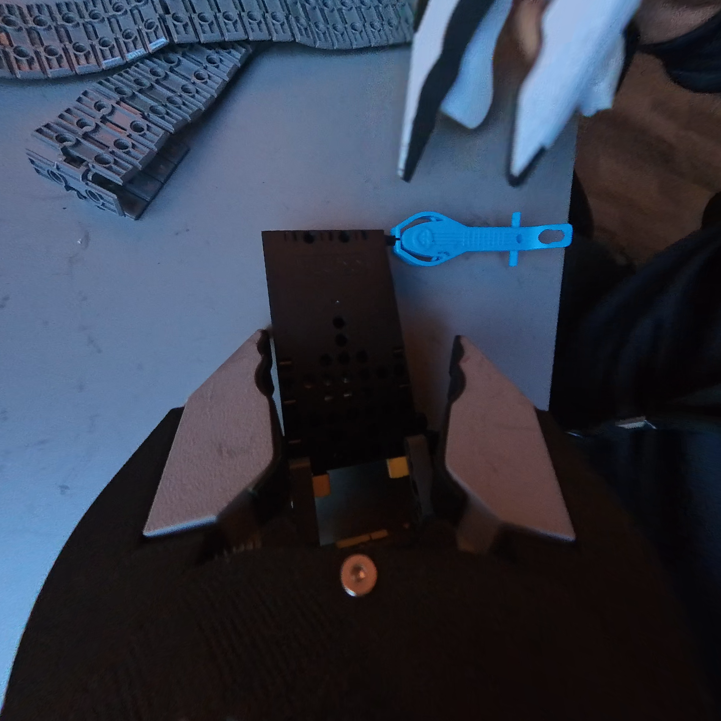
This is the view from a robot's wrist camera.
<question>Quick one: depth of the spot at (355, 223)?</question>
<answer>17.1 cm</answer>
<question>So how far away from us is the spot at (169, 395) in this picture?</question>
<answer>14.0 cm</answer>
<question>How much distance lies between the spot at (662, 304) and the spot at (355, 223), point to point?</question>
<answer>18.5 cm</answer>
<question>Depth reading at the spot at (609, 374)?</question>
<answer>18.4 cm</answer>
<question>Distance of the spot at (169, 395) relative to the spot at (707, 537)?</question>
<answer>25.0 cm</answer>
